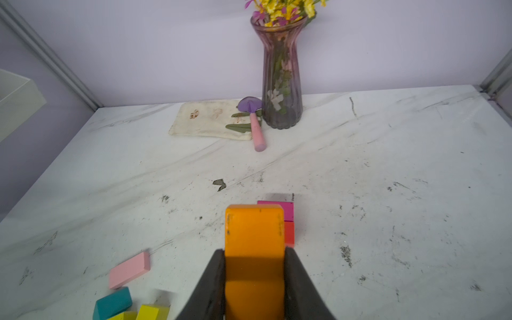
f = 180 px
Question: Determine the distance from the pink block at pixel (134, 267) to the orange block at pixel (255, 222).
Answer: about 327 millimeters

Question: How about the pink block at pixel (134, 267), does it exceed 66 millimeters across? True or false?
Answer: false

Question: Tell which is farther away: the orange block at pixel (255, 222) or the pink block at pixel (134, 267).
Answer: the pink block

